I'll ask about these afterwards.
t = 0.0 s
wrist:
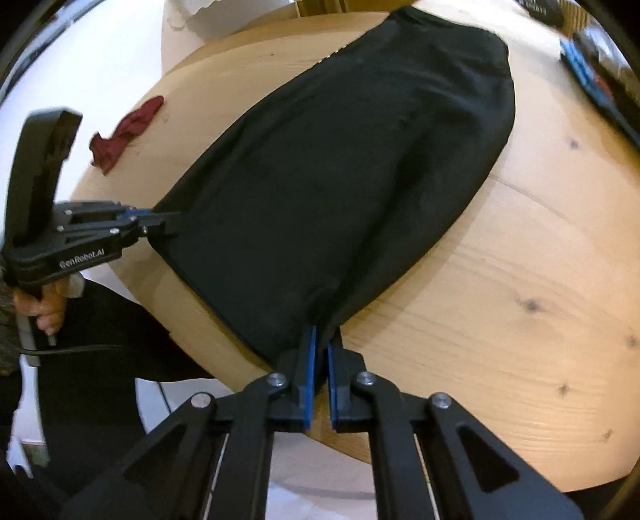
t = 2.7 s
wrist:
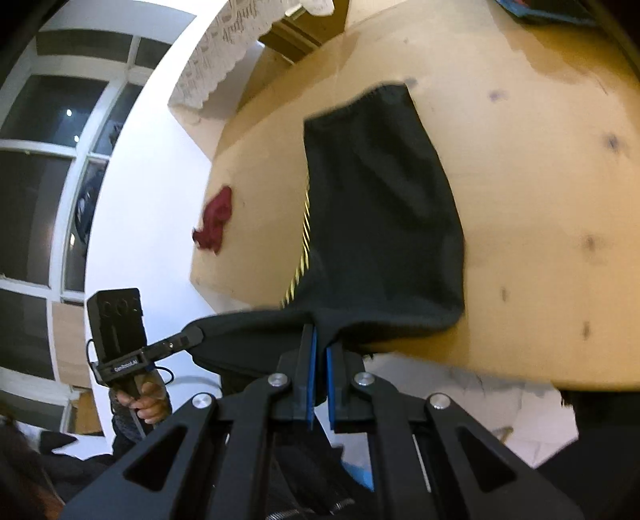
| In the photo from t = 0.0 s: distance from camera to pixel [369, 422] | 6.3 centimeters |
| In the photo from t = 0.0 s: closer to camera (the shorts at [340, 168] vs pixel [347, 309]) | Pixel [347, 309] |
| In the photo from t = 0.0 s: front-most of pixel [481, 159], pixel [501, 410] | Pixel [501, 410] |
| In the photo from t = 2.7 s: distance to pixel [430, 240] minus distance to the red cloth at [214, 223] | -41.0 centimeters |
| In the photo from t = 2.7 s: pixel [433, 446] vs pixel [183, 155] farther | Pixel [183, 155] |
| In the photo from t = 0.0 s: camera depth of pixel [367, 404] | 6.8 centimeters |
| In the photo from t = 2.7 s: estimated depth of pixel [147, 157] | 69.1 centimeters |
